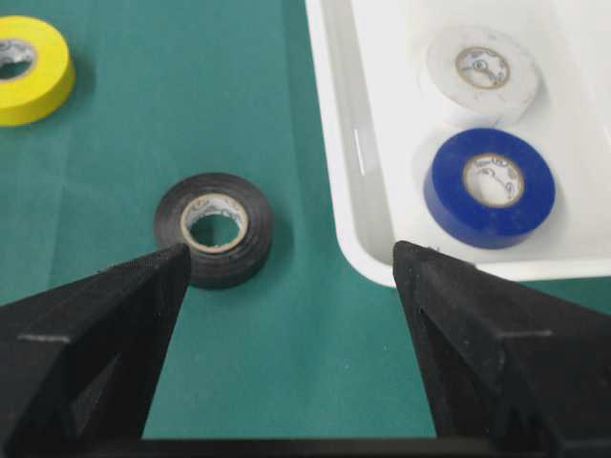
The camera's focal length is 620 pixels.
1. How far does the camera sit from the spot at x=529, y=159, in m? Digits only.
0.377
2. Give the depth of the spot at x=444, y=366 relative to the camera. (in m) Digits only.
0.125
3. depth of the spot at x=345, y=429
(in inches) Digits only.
12.4
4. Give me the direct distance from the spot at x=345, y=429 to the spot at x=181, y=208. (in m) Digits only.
0.147
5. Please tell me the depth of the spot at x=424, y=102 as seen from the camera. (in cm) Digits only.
41.5
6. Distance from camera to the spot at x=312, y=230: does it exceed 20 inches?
no
